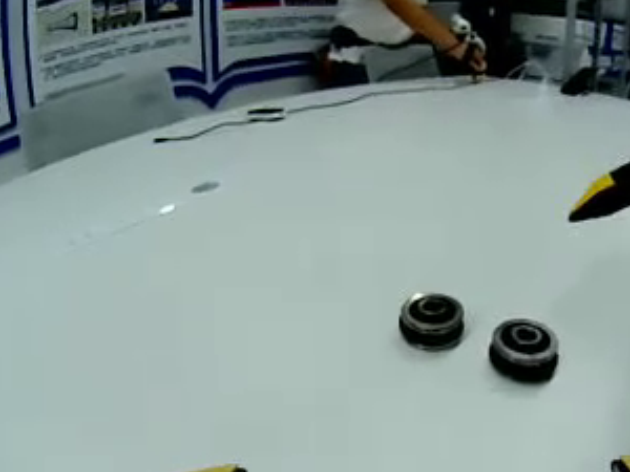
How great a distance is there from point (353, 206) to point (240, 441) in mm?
321

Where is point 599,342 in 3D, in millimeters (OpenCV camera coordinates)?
(190, 73, 251)

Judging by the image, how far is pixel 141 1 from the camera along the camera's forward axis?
1.900 metres

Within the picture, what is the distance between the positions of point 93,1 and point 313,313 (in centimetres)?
215.3

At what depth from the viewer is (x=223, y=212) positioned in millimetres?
516

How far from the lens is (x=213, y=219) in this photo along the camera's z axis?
50.5 centimetres

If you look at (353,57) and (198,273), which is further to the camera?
(353,57)

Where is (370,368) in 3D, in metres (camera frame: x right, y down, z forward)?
(0.033, 0.081, 0.265)

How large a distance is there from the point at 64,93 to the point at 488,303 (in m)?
2.169

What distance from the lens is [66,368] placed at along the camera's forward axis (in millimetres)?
290

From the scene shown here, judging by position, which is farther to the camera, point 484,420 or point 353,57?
point 353,57

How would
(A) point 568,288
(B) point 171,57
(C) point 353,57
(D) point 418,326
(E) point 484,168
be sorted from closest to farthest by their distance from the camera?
(D) point 418,326
(A) point 568,288
(E) point 484,168
(C) point 353,57
(B) point 171,57

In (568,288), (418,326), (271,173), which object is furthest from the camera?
(271,173)

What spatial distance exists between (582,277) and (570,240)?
7.3 cm

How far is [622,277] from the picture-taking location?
12.32 inches

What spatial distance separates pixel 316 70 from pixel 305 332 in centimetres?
266.4

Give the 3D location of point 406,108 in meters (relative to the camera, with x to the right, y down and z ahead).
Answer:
(0.210, -0.311, 1.028)

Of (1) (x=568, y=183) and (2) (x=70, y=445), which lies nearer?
(2) (x=70, y=445)

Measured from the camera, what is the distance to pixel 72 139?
96.9 centimetres

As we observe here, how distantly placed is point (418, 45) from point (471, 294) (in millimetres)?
1588

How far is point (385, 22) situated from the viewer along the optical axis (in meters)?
1.542

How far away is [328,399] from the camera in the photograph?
246mm

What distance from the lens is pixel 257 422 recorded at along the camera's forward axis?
23.6 cm
